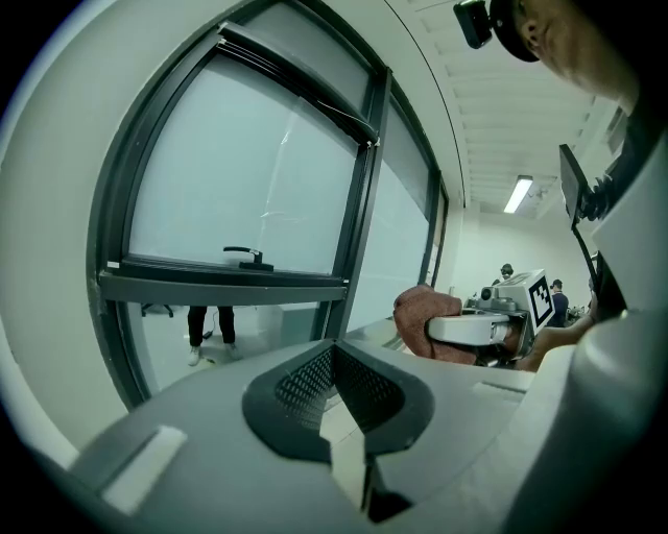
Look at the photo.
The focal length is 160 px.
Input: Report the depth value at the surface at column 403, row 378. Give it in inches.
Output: 2.4 inches
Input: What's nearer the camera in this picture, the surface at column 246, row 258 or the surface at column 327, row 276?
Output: the surface at column 246, row 258
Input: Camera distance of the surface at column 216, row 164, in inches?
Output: 14.3 inches
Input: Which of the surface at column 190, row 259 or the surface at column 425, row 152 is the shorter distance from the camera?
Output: the surface at column 190, row 259
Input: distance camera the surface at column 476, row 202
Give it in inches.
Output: 110.8 inches
